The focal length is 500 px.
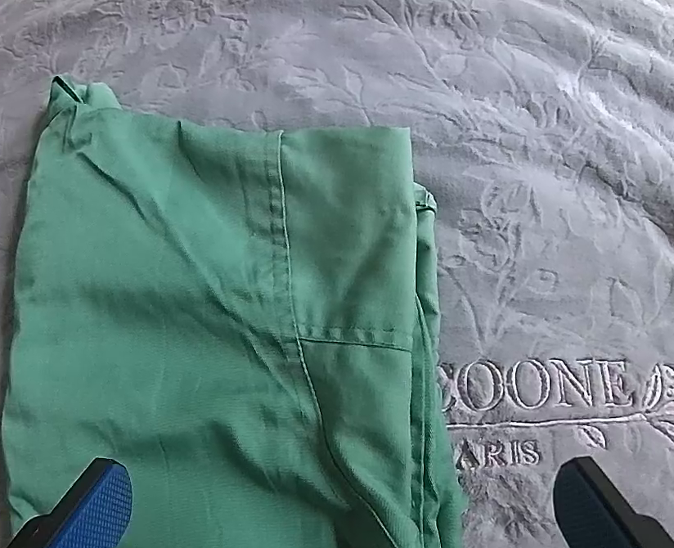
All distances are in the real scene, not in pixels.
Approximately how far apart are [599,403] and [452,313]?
0.104 meters

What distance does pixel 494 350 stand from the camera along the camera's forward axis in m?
0.274

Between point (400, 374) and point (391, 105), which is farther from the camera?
point (391, 105)

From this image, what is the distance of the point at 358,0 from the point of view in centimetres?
35.8

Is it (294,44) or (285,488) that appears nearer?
(285,488)

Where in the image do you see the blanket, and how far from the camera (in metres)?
(599, 106), 0.315 metres

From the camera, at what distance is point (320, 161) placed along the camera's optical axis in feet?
0.897

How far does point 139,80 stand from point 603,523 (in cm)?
40.6

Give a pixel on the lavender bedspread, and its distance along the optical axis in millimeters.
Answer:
(640, 130), 307 millimeters

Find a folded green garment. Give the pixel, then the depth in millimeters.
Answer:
(223, 367), 249 millimeters

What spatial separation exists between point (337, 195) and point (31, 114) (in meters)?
0.306

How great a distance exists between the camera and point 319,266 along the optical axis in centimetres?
26.2

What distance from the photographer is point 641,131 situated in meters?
0.307

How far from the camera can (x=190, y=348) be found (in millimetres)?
253

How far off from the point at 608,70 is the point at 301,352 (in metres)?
0.312

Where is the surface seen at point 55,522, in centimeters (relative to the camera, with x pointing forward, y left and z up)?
(7.5, 5.4, -4.5)

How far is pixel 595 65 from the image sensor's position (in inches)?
12.85

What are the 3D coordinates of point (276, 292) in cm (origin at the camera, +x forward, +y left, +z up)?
(25.8, 3.1, -0.9)

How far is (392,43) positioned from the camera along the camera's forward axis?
343 millimetres
